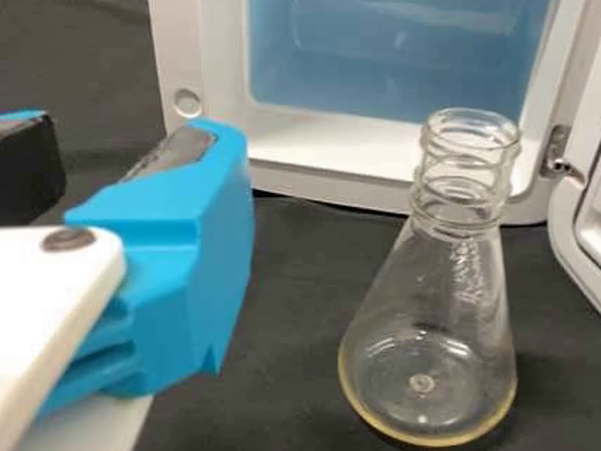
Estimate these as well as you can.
Give an estimate of the distance between the flask at <431, 335> and point <556, 366>.
A. 19.5 cm
B. 10.0 cm
C. 5.1 cm
D. 38.0 cm
Answer: B
What's the z-distance of point <262, 68> from the camera?
A. 49.8 cm
B. 23.0 cm
Answer: A
i need the depth for point <556, 366>
A. 30.6 cm
B. 17.9 cm
C. 52.3 cm
Answer: A
Tell me the distance from the viewpoint to point <328, 436>.
A. 27.1 cm
B. 6.0 cm
C. 2.8 cm
D. 12.7 cm
Answer: A
